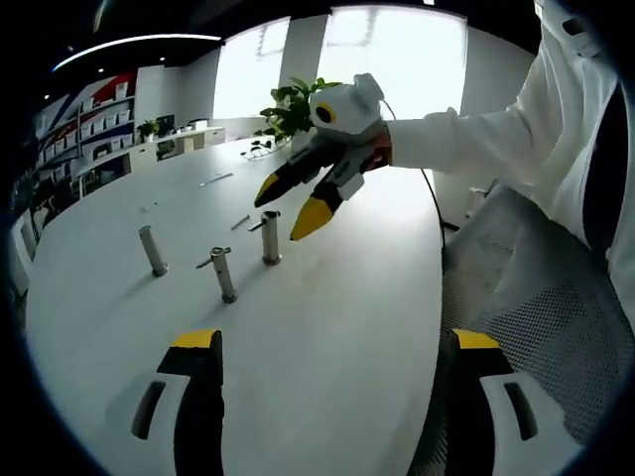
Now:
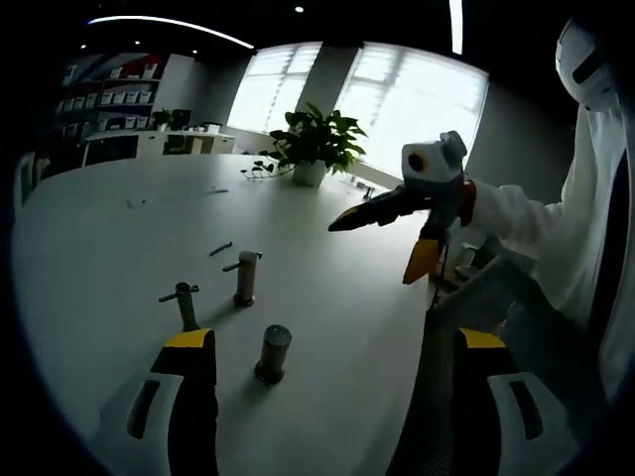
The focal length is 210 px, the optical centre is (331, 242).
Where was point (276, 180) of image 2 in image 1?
[276, 155]
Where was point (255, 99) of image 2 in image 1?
[236, 86]
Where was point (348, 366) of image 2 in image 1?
[376, 299]
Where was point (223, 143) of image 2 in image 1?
[214, 135]
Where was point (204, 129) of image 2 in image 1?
[192, 127]
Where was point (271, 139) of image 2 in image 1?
[262, 118]
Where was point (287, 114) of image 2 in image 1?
[272, 91]
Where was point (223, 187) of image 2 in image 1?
[227, 172]
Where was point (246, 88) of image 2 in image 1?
[224, 78]
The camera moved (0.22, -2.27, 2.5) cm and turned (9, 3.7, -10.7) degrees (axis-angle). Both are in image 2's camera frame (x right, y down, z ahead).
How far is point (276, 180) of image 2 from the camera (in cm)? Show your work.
Same point in image 1: (276, 155)
Lens distortion: too large to triangulate
Estimated depth ≈ 79.7 cm
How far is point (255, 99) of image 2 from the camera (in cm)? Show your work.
Same point in image 1: (236, 86)
Lens distortion: too large to triangulate
Estimated depth ≈ 287.9 cm
